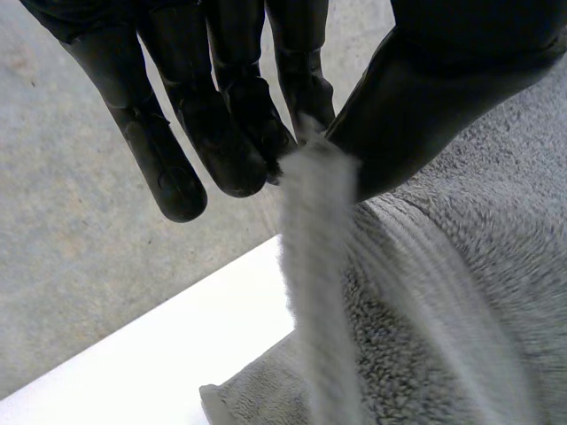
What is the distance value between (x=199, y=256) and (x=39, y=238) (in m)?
0.23

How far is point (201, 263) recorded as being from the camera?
608 mm

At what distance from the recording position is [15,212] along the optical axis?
47.6 cm

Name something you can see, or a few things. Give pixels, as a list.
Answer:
- towel (425, 293)

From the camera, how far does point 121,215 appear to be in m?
0.54

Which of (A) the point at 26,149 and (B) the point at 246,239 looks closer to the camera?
(A) the point at 26,149

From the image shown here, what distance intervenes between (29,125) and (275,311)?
42.7 centimetres

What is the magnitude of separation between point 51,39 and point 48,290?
0.36 m

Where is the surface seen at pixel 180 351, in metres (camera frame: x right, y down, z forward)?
(-0.127, 0.166, 0.423)

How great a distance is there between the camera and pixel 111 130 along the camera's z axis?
0.53m

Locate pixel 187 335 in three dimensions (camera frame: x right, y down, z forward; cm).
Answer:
(-12.7, 15.6, 45.3)

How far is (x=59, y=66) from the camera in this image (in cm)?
49.8

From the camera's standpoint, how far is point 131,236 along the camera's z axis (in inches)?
21.69

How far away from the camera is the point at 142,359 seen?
43.8cm

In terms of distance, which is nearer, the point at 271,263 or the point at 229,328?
the point at 229,328

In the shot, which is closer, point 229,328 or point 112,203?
point 229,328

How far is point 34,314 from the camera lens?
1.607 feet

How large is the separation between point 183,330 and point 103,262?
178 mm
